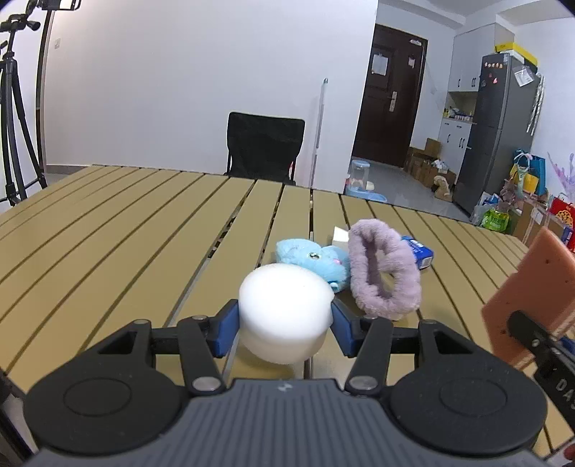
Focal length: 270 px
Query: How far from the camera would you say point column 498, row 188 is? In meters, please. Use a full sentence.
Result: The estimated depth of point column 498, row 188 from the camera is 2.01m.
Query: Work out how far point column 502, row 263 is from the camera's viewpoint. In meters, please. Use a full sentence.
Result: In this image, the depth of point column 502, row 263 is roughly 0.39m.
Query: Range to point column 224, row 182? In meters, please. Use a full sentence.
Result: In camera coordinates, point column 224, row 182 has a depth of 0.54m.
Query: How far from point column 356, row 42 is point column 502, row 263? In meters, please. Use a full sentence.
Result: Measured point to point, point column 502, row 263 and point column 356, row 42 are 1.55m apart.
